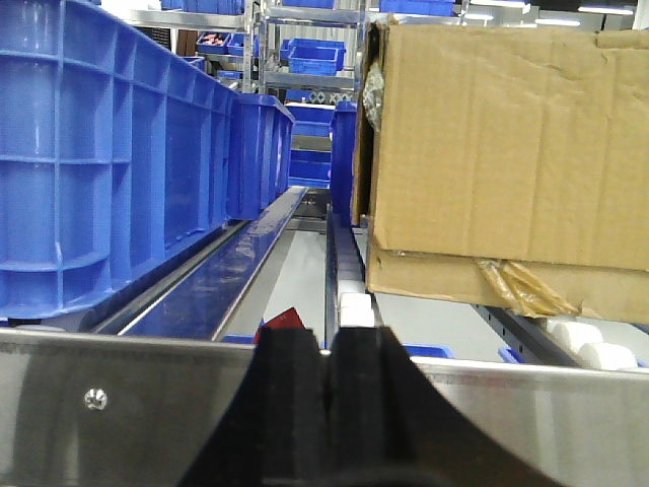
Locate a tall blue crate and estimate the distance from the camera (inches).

(x=102, y=152), 11.1 inches

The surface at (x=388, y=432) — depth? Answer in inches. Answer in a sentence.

It's 3.3 inches away.

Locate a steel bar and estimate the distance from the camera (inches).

(x=123, y=407), 8.0 inches

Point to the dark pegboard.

I can't answer that: there isn't a dark pegboard in the photo.

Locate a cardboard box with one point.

(x=507, y=142)

